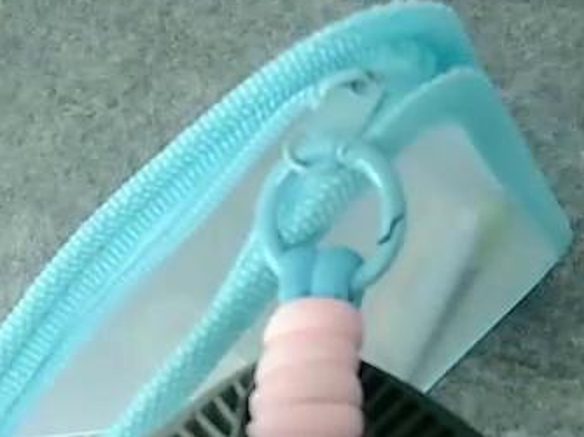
viewer distance to pixel <570, 48> (cm): 31.4
pixel <98, 142> vs pixel <570, 200> nearer camera: pixel <570, 200>
depth to pixel <11, 142> (cm): 41.8
depth at pixel <46, 189> (cm): 40.5
pixel <9, 243> z distance from camera (cm): 40.8
